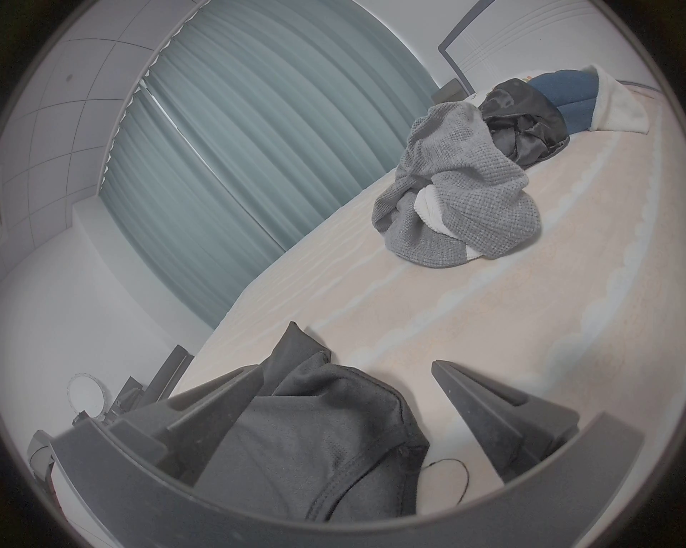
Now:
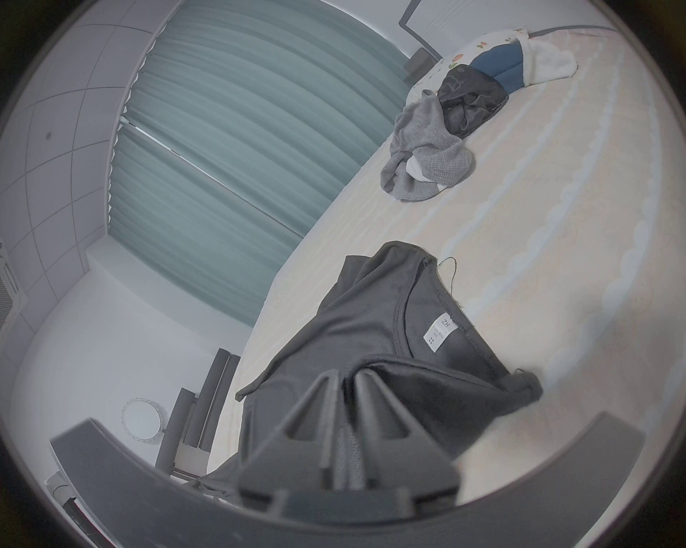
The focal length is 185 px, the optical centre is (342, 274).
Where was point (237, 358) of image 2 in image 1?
[190, 360]
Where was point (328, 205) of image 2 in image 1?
[317, 225]
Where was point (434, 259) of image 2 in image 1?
[424, 450]
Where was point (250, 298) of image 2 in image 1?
[220, 301]
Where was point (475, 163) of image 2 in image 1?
[541, 226]
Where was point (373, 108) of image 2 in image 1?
[391, 132]
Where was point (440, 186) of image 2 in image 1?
[470, 251]
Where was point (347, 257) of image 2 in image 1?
[292, 324]
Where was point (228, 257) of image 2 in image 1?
[206, 253]
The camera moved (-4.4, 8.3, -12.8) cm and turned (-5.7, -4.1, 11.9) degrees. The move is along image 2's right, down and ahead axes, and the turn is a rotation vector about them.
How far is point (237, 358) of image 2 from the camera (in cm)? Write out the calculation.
Same point in image 1: (190, 360)
Lens distortion: too large to triangulate
Depth ≈ 201.1 cm
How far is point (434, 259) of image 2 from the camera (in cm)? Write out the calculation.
Same point in image 1: (424, 450)
Lens distortion: too large to triangulate
Depth ≈ 19.6 cm
